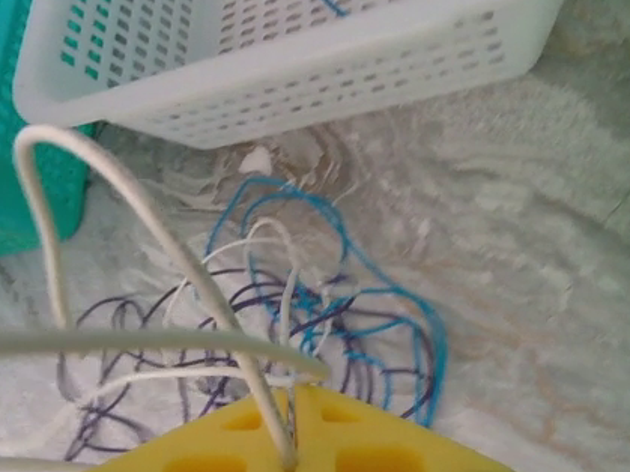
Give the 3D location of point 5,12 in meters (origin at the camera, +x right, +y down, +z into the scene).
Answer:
(-0.163, -0.117, 0.292)

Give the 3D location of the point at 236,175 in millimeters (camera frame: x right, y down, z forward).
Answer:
(-44, -35, 329)

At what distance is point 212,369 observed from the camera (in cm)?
27.9

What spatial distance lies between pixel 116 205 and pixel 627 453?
289 millimetres

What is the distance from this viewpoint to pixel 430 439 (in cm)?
7.6

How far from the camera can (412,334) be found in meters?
0.259

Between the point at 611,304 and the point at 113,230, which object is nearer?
the point at 611,304

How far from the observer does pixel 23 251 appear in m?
0.378

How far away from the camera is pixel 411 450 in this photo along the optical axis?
0.073m

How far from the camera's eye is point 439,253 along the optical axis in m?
0.268

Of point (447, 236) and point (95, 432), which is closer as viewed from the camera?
point (447, 236)

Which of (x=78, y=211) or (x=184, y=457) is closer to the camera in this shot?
(x=184, y=457)

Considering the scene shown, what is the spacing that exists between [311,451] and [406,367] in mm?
189

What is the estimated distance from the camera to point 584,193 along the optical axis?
0.252 metres

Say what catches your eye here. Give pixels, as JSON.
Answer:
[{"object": "white cable", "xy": [169, 233]}]

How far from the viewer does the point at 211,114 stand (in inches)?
10.95

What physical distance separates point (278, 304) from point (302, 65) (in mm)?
127

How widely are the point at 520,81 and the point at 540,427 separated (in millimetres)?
155
